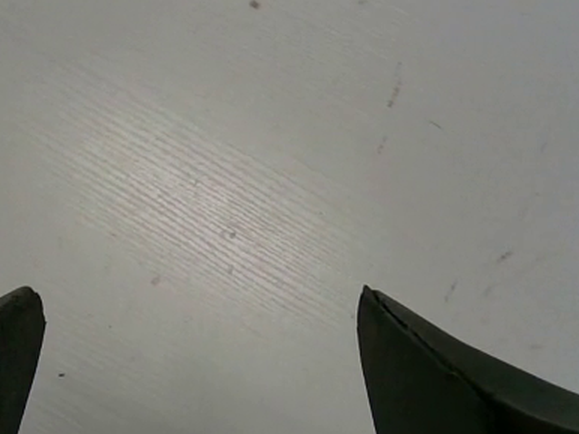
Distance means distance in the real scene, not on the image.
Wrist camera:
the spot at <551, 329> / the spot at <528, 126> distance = 13.4 cm
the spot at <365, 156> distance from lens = 39.4 cm
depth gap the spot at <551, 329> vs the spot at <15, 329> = 26.7 cm
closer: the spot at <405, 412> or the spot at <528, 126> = the spot at <405, 412>
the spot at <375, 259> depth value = 38.3 cm
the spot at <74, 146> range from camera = 36.8 cm
